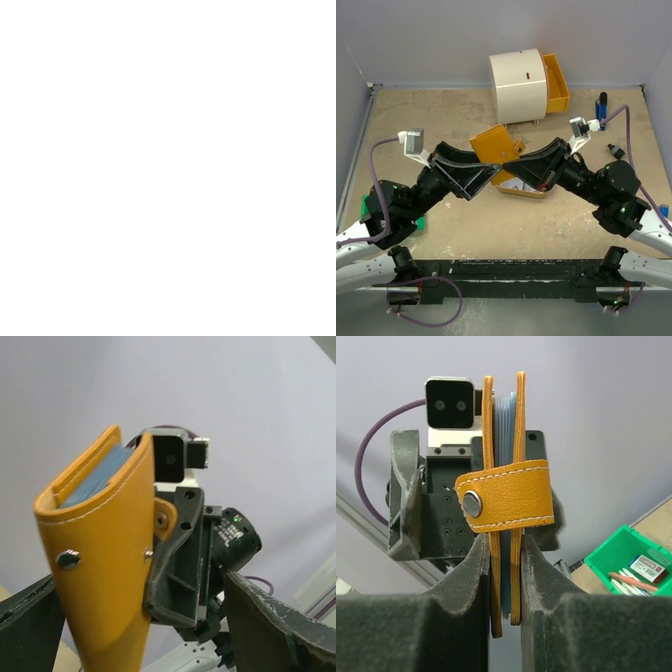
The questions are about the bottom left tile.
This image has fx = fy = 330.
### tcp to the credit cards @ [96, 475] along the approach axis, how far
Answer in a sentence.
The approach-axis offset between the TCP and the credit cards @ [96, 475] is 1.0 cm.

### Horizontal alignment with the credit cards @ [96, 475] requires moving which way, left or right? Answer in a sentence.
To grasp the credit cards @ [96, 475], the jaws have to slide left.

